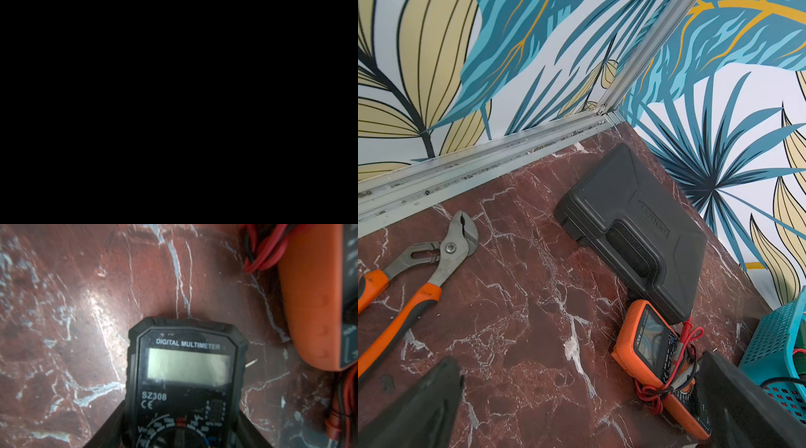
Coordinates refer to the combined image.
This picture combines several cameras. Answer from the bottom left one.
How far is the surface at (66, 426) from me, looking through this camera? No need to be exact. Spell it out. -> four inches
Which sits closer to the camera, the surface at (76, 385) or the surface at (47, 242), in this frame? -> the surface at (47, 242)
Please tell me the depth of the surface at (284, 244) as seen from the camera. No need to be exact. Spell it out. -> two inches
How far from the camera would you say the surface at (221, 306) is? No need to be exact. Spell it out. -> four inches
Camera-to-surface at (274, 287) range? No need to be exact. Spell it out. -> four inches
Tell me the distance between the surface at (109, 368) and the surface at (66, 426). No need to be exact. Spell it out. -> three inches
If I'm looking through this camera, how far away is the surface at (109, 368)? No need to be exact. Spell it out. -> four inches
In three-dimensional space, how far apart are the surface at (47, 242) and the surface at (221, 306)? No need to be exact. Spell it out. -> five inches
